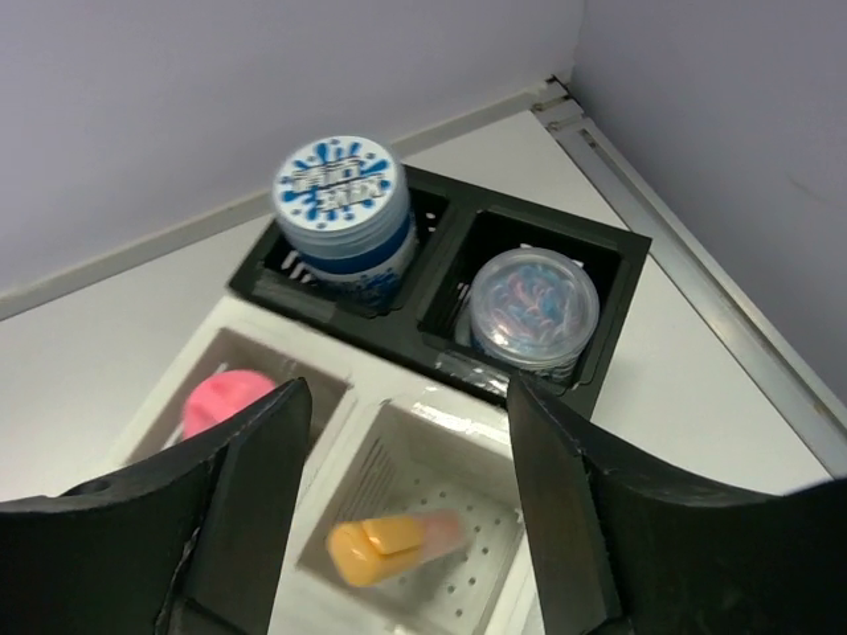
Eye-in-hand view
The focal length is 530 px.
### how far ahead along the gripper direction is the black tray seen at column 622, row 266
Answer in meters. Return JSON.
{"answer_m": 0.098}

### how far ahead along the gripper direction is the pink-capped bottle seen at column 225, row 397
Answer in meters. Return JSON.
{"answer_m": 0.028}

